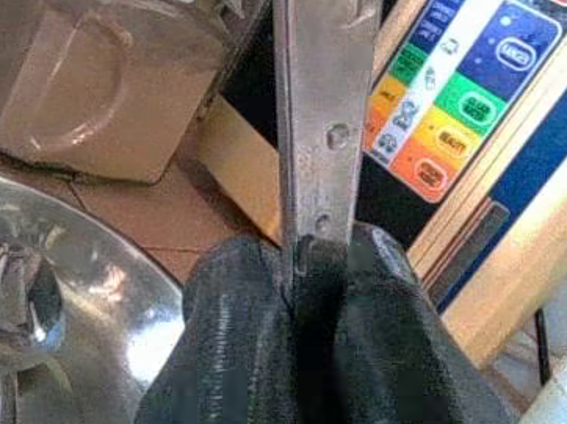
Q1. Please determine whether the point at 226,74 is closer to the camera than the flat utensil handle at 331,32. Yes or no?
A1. no

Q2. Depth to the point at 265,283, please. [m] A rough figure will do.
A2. 0.08 meters

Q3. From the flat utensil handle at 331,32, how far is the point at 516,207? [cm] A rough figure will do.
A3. 24 centimeters

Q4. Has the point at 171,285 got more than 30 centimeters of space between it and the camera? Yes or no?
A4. no

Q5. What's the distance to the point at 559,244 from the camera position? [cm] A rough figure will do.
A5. 30 centimeters

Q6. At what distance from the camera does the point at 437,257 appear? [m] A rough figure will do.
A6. 0.31 meters

